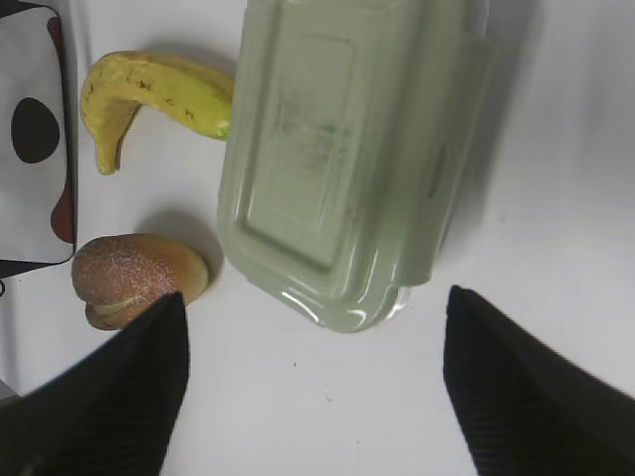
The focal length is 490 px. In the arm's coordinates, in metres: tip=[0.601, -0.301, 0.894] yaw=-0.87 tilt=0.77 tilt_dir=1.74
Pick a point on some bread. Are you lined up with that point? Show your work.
Bread: pixel (122, 273)
Spot straight below the gripper: (476, 265)
Error right in the picture ~ -0.204 m
Error up in the picture ~ -0.018 m
Picture right, in the arm's axes = (cos(yaw), sin(yaw)) = (cos(-0.87), sin(-0.87)) = (0.645, -0.764)
Picture up, in the arm's axes = (-sin(yaw), cos(yaw)) = (0.764, 0.645)
Move = error right * picture right + error up * picture up = -0.204 * (0.645, -0.764) + (-0.018) * (0.764, 0.645) = (-0.145, 0.144) m
Goal = tip + move = (0.601, -0.301) + (-0.145, 0.144) = (0.456, -0.157) m
Length of the move = sqrt((-0.145)**2 + 0.144**2) = 0.204 m
Lined up (within 0.02 m)? 0.204 >= 0.02, so no
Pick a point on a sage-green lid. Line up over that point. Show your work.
Sage-green lid: pixel (360, 94)
Spot straight below the gripper: (476, 265)
Error right in the picture ~ -0.019 m
Error up in the picture ~ 0.066 m
Picture right, in the arm's axes = (cos(yaw), sin(yaw)) = (cos(-0.87), sin(-0.87)) = (0.645, -0.764)
Picture up, in the arm's axes = (-sin(yaw), cos(yaw)) = (0.764, 0.645)
Move = error right * picture right + error up * picture up = -0.019 * (0.645, -0.764) + 0.066 * (0.764, 0.645) = (0.038, 0.057) m
Goal = tip + move = (0.601, -0.301) + (0.038, 0.057) = (0.639, -0.244) m
Length of the move = sqrt(0.038**2 + 0.057**2) = 0.069 m
Already lined up (within 0.02 m)? 0.069 >= 0.02, so no
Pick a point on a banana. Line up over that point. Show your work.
Banana: pixel (124, 81)
Spot straight below the gripper: (476, 265)
Error right in the picture ~ -0.218 m
Error up in the picture ~ 0.101 m
Picture right, in the arm's axes = (cos(yaw), sin(yaw)) = (cos(-0.87), sin(-0.87)) = (0.645, -0.764)
Picture up, in the arm's axes = (-sin(yaw), cos(yaw)) = (0.764, 0.645)
Move = error right * picture right + error up * picture up = -0.218 * (0.645, -0.764) + 0.101 * (0.764, 0.645) = (-0.063, 0.232) m
Goal = tip + move = (0.601, -0.301) + (-0.063, 0.232) = (0.538, -0.069) m
Length of the move = sqrt((-0.063)**2 + 0.232**2) = 0.240 m
Already lined up (within 0.02 m)? 0.240 >= 0.02, so no
